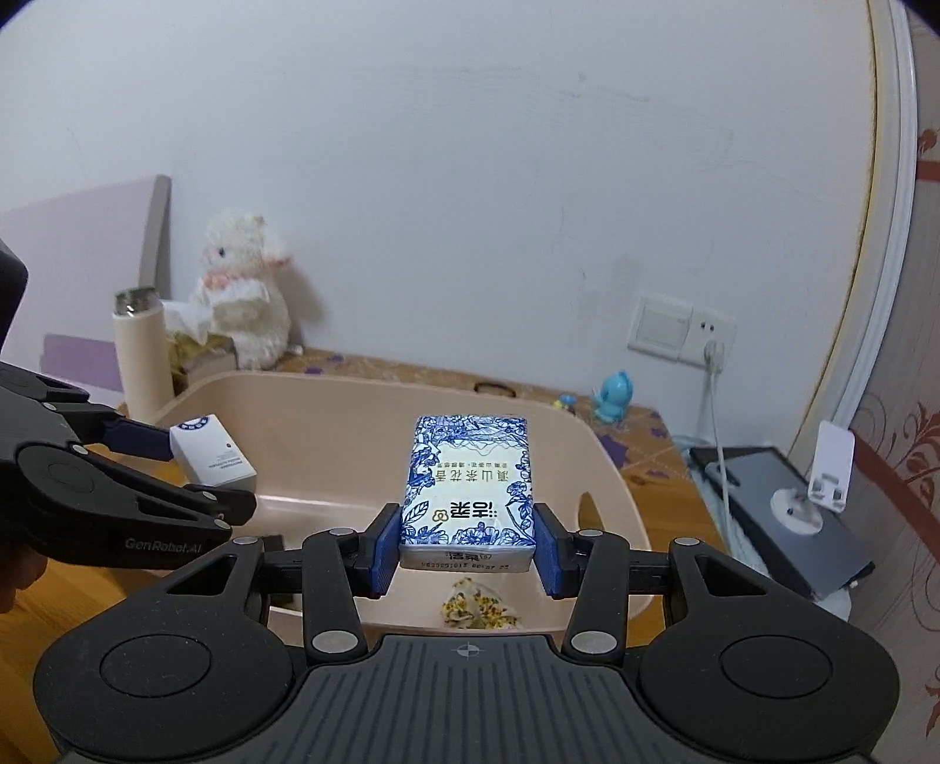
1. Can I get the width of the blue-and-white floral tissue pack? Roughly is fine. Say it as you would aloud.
four centimetres
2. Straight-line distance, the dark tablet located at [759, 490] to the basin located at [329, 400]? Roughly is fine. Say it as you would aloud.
fifty-nine centimetres
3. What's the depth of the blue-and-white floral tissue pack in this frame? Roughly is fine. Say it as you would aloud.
thirteen centimetres
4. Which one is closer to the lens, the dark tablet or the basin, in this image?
the basin
